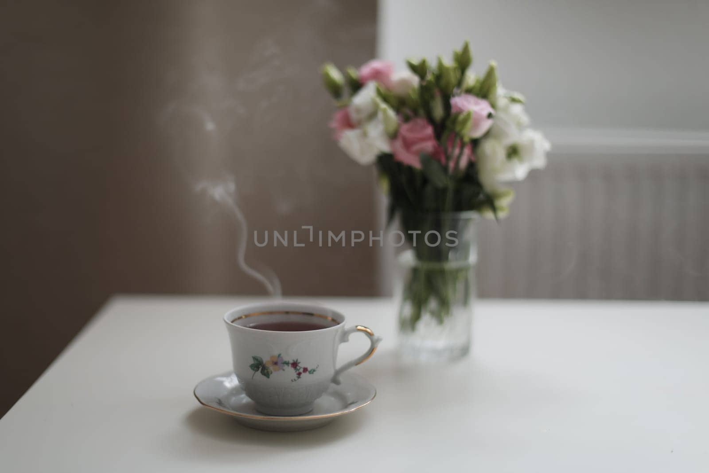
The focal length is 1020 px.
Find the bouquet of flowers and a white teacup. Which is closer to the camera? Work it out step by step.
Bouquet of flowers: pixel (434, 146), depth ≈ 102.2 cm
White teacup: pixel (289, 353), depth ≈ 85.8 cm
Depths: 85.8 < 102.2
Closer to the camera: white teacup
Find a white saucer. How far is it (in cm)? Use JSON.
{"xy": [250, 417], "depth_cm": 83.5}
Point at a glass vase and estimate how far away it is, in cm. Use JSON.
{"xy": [438, 286], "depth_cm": 108.1}
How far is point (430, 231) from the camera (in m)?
1.069
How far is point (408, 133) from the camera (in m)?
1.021
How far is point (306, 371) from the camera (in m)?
0.862
